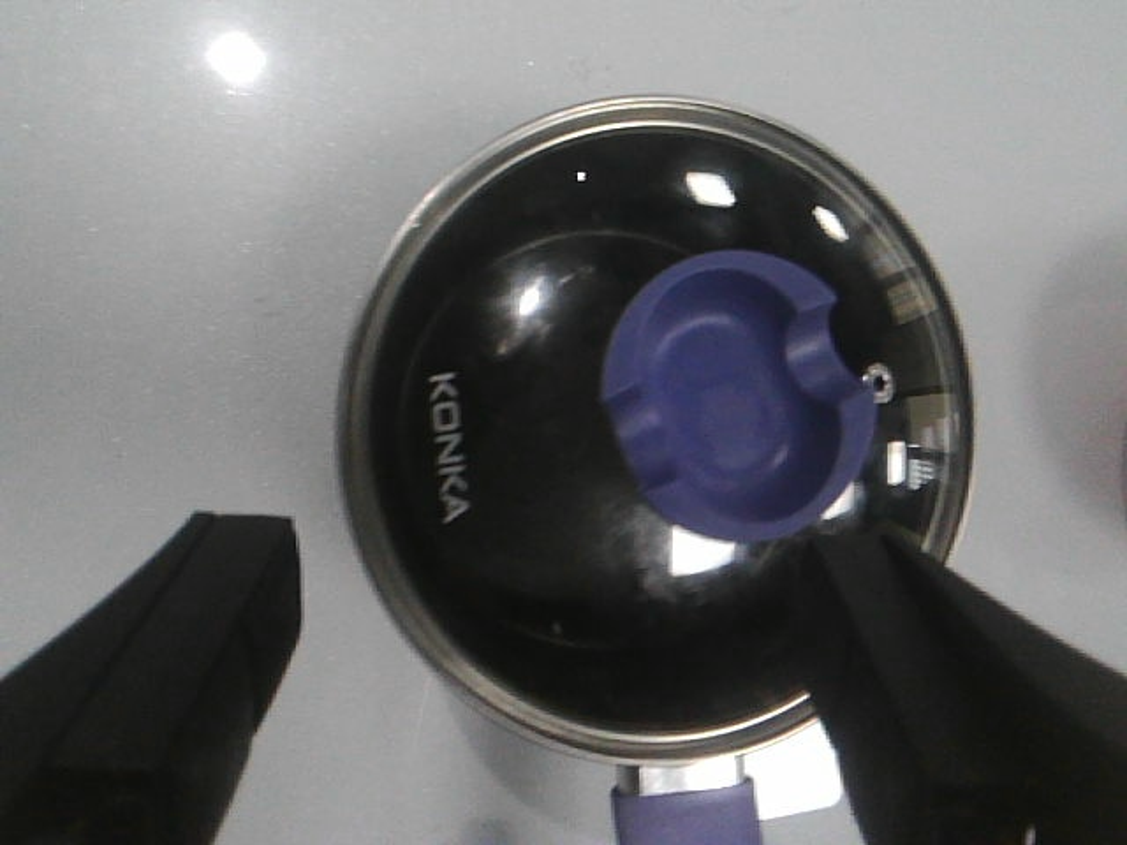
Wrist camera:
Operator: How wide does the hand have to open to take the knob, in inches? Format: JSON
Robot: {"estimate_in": 2.0}
